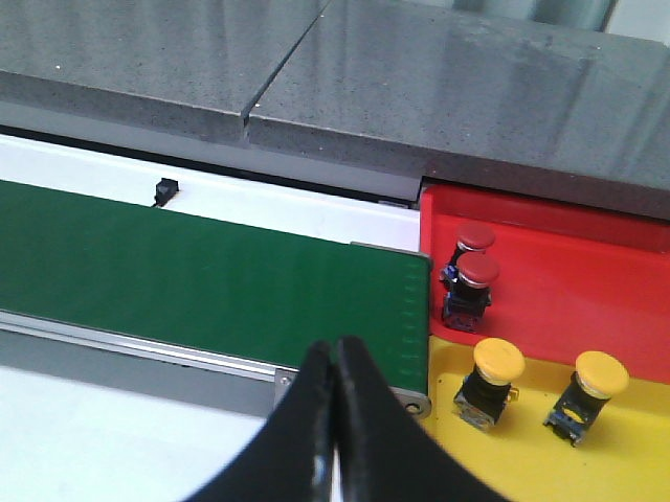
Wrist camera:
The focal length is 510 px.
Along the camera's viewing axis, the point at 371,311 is 42.1 cm out.
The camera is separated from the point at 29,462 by 36.8 cm.
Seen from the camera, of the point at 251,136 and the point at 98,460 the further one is the point at 251,136.
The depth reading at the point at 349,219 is 62.9 cm.
